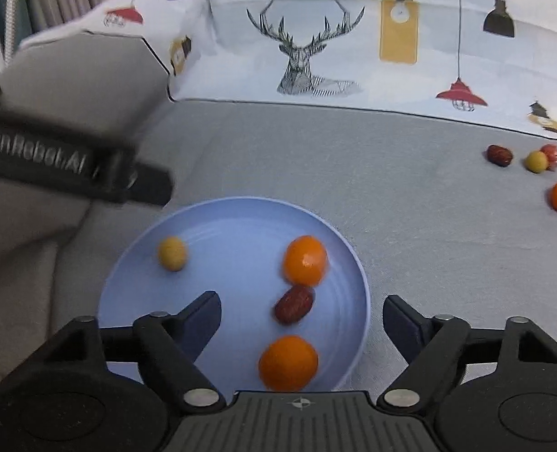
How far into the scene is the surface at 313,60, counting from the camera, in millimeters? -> 493 mm
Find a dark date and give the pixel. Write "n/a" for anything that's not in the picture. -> 499,154
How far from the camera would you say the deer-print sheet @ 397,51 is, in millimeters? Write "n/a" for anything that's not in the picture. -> 457 mm
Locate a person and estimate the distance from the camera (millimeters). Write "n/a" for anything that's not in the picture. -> n/a
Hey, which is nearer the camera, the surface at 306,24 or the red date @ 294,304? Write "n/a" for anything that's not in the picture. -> the red date @ 294,304
